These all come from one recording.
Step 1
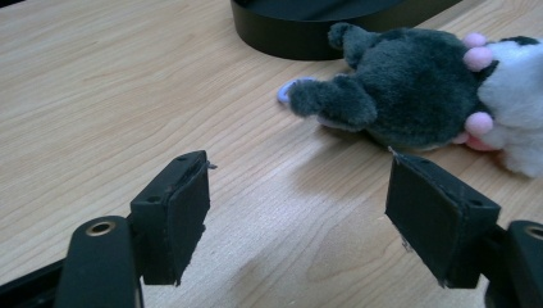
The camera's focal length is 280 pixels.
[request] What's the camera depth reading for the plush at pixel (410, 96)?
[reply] 124 millimetres.
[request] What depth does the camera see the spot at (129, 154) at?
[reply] 170 millimetres.
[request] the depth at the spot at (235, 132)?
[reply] 173 millimetres.
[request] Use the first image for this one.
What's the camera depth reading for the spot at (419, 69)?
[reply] 123 millimetres.
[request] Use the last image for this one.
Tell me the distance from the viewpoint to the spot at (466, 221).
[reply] 65 millimetres.
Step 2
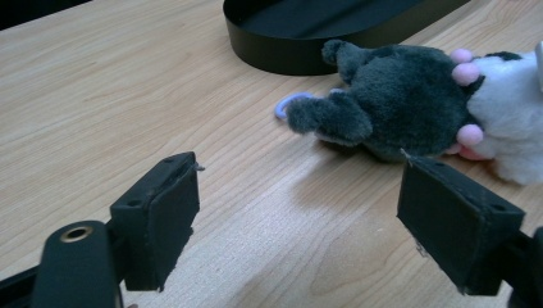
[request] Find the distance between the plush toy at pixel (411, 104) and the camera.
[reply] 128 millimetres.
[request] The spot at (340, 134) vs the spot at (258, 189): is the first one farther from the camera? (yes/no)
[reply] No.
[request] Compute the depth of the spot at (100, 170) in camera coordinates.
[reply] 177 millimetres.
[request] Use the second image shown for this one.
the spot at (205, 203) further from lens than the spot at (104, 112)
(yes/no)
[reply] No.
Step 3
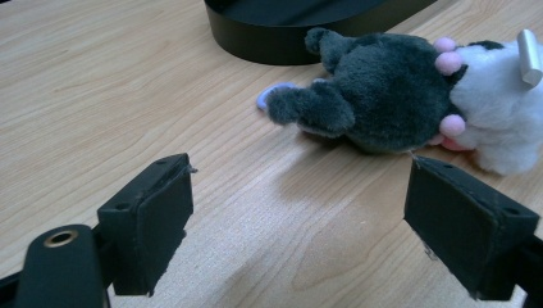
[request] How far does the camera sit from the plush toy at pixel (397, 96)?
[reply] 125 millimetres.
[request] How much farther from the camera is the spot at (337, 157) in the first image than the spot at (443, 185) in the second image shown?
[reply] 82 millimetres.
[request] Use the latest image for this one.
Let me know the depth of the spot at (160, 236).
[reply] 76 millimetres.
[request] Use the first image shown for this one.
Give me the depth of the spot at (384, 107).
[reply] 128 millimetres.
